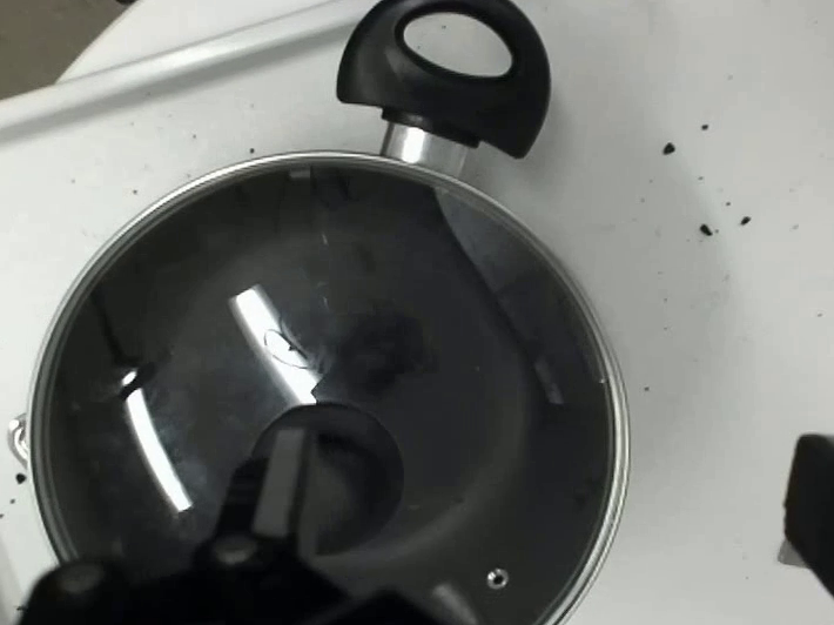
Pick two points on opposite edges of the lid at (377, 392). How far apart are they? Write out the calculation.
Physical span ≈ 25.0 cm
Edge pixels: (59, 325), (614, 443)
Span in pixels = √((614 − 59)² + (443 − 325)²) = 567 px
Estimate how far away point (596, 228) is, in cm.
43.6
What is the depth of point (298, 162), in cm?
33.8
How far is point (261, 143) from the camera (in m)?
0.432
